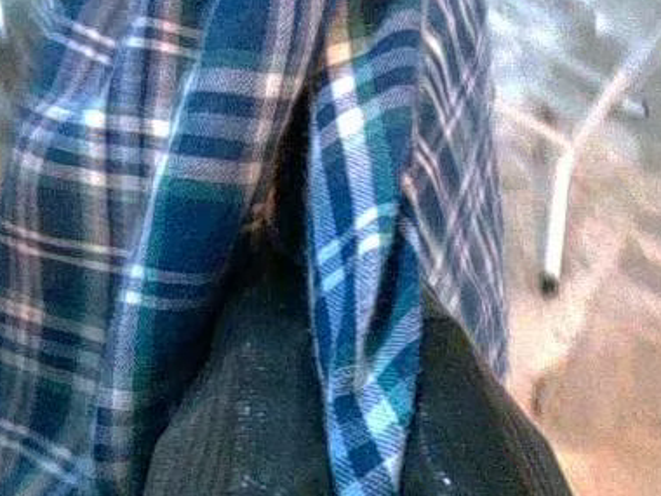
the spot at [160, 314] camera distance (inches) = 2.9
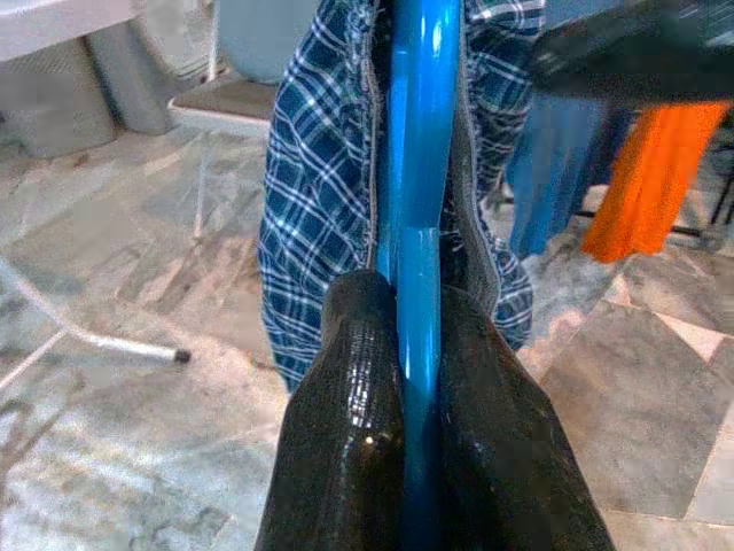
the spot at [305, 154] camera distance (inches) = 6.6
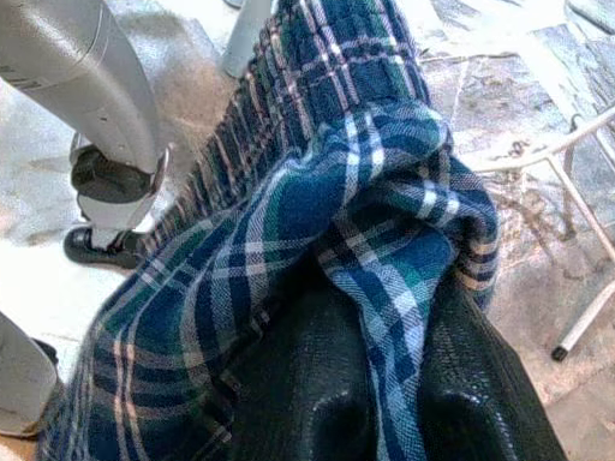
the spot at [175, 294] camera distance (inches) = 3.2
